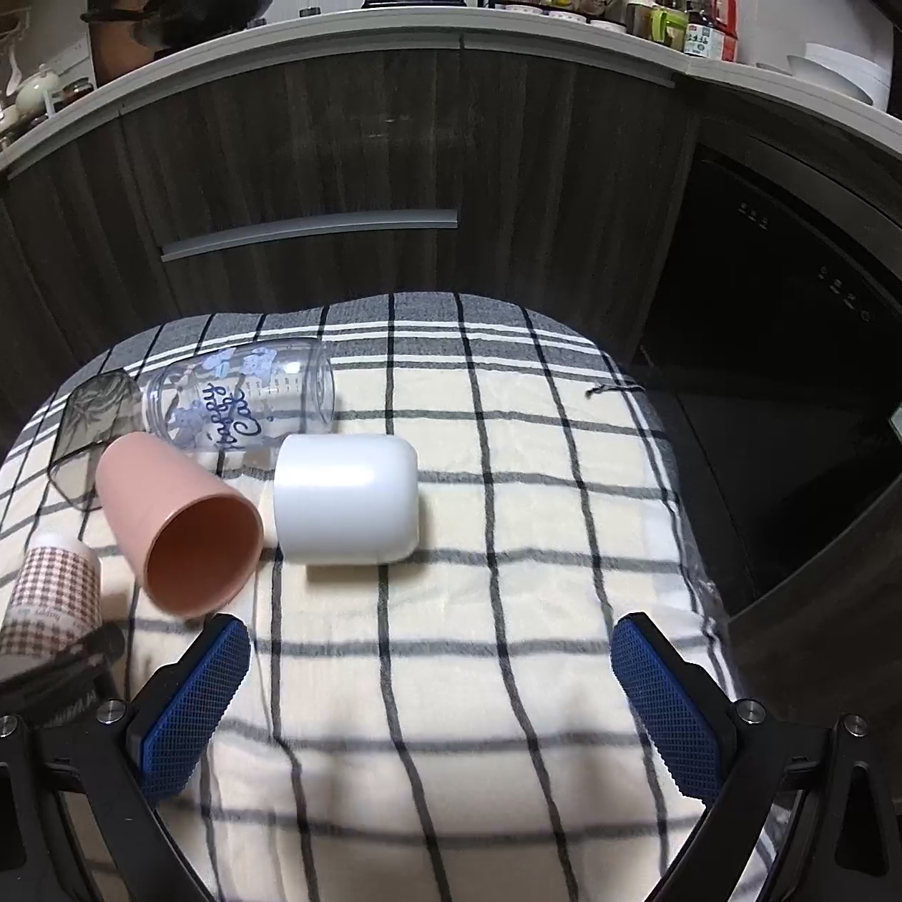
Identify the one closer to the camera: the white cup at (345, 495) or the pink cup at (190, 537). the white cup
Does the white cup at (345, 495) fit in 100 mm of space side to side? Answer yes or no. yes
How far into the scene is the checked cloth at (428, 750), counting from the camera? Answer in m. roughly 0.181 m
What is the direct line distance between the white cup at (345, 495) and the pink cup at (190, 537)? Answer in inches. roughly 4.3 in
